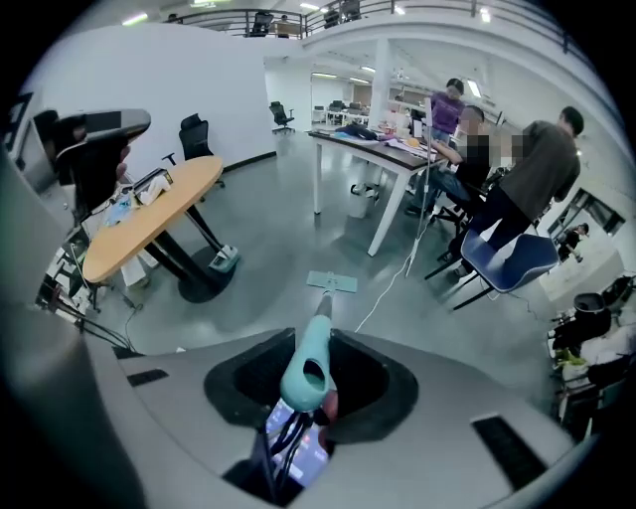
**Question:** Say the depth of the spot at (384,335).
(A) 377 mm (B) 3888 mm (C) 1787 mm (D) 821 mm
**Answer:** D

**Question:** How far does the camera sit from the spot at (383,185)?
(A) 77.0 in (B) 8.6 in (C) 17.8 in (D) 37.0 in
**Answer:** A

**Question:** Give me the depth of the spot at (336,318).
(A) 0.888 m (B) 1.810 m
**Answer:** A

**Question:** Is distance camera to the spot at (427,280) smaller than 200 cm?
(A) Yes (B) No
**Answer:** A

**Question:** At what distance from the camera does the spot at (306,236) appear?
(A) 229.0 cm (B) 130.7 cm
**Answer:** B

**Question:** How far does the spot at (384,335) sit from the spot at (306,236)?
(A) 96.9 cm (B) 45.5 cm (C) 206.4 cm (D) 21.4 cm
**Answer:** A

